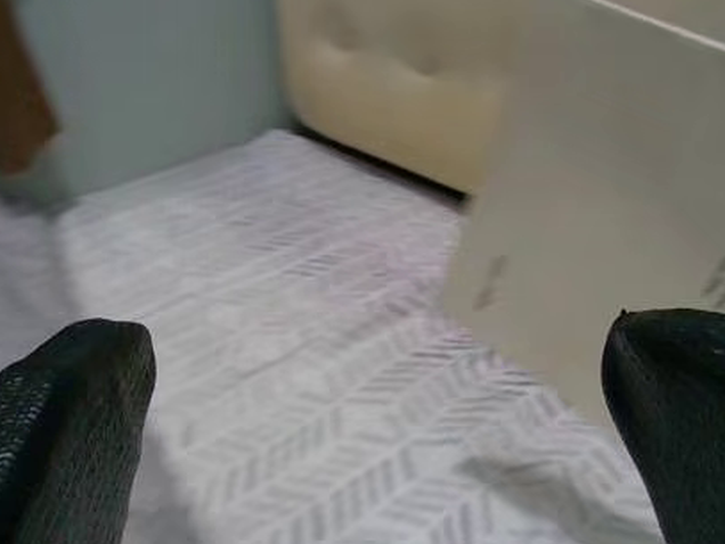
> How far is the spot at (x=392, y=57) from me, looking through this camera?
About 83.7 centimeters.
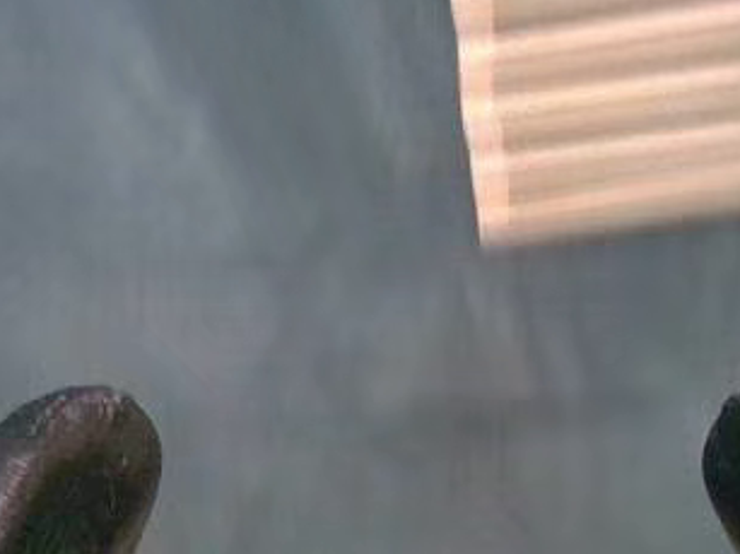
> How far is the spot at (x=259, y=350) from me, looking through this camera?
About 57.9 centimeters.
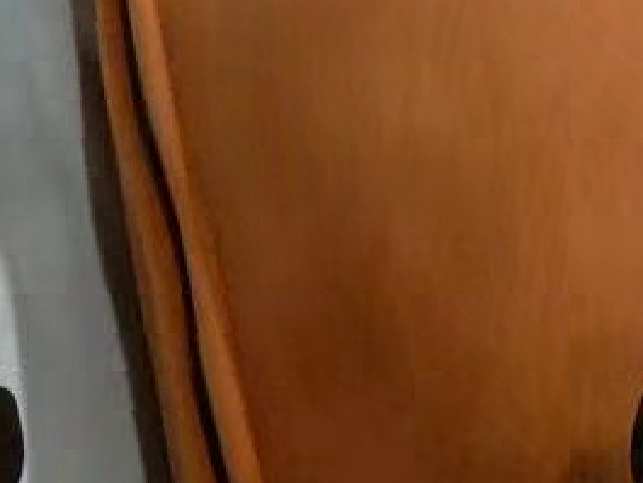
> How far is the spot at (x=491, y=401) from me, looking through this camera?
About 11.8 centimeters.
